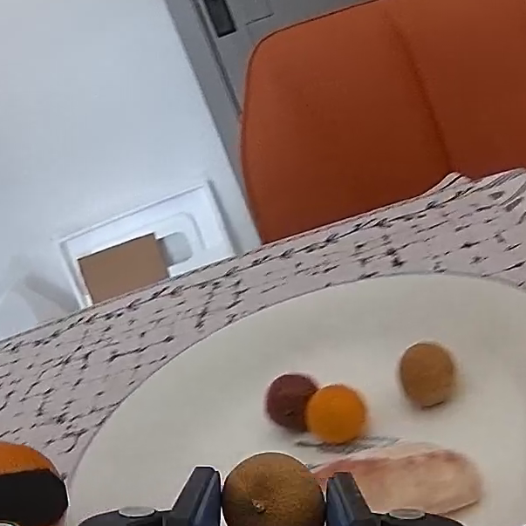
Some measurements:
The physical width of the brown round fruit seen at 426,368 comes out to 2.3 centimeters.
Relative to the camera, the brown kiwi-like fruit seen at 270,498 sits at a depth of 12.4 centimeters.
